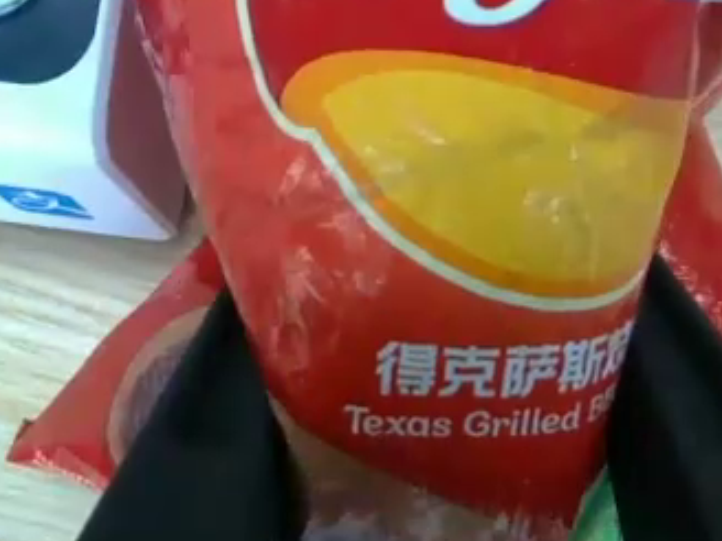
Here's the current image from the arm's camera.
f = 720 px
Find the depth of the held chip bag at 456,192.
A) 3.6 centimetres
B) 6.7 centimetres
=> B
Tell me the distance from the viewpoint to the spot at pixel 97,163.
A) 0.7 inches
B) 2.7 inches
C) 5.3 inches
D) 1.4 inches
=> C
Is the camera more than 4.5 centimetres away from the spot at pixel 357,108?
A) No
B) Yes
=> B
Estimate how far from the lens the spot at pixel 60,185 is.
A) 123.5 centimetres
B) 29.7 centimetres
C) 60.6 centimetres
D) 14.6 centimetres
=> D
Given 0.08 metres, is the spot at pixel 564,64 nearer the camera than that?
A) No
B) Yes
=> B
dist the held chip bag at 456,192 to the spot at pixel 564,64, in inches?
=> 0.6 inches.
